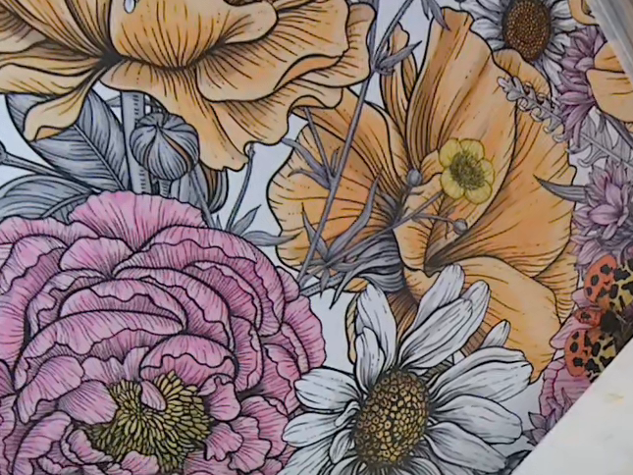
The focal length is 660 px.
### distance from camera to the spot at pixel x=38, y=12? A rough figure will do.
The spot at pixel x=38, y=12 sits about 634 millimeters away.

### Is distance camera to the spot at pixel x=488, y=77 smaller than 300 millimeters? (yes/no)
no

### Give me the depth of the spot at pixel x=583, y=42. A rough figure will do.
About 695 millimeters.

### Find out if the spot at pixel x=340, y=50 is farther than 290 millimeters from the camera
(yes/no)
yes

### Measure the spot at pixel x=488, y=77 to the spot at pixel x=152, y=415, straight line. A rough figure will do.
roughly 442 millimeters

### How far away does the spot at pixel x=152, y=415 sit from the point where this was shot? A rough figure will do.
669 millimeters or so.

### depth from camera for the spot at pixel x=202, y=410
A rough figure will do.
674 millimeters, roughly.

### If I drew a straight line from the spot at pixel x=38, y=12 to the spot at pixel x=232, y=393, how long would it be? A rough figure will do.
Just about 313 millimeters.

